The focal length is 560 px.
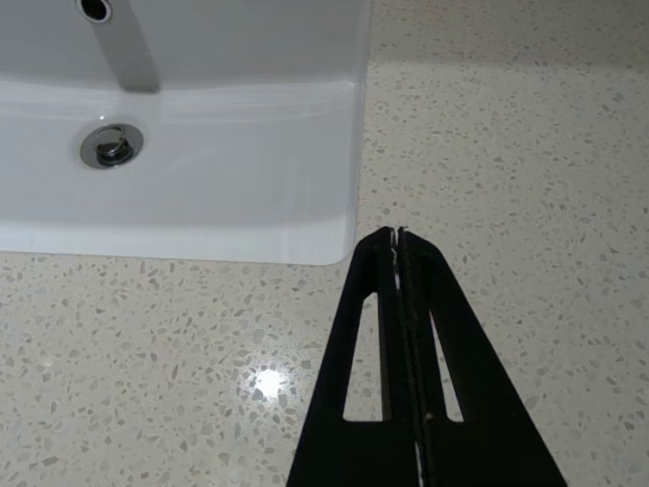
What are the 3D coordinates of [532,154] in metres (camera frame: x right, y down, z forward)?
(0.119, -0.051, 0.314)

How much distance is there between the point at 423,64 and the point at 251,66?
0.232m

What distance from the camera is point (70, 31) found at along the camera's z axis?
542 mm

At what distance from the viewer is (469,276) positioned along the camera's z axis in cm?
27.0

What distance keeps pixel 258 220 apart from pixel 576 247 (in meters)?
0.271

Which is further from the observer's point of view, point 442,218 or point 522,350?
point 442,218

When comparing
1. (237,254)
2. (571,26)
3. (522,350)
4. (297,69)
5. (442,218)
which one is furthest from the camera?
(297,69)

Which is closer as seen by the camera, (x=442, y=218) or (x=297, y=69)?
(x=442, y=218)

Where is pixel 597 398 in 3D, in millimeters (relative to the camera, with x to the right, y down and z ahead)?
(119, 67, 231)

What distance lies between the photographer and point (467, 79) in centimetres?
35.3

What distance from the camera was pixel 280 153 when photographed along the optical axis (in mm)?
517

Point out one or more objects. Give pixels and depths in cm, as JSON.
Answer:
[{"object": "basin", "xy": [59, 86], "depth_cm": 58.3}]

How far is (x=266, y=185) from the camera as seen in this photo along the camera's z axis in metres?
0.497

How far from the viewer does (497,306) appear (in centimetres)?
26.0

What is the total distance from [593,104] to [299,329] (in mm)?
231

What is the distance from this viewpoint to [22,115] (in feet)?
1.891

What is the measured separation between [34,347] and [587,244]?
0.890 feet

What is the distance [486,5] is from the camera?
1.310ft
